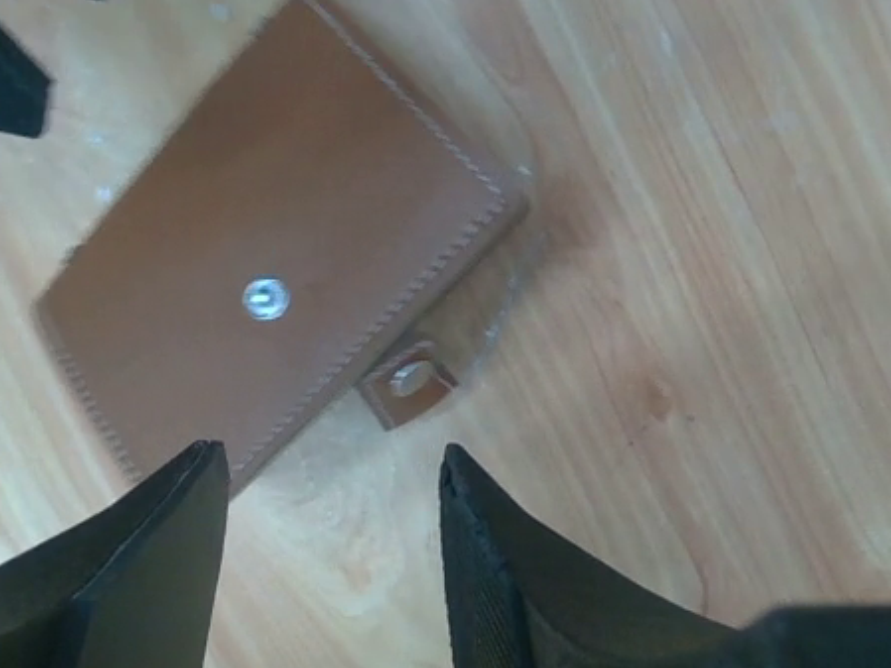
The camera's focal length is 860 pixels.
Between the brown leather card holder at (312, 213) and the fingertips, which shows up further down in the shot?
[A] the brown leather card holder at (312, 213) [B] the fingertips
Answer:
[B] the fingertips
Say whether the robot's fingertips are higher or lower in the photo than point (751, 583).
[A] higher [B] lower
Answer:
[A] higher
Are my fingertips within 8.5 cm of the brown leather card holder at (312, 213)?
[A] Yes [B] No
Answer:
[A] Yes
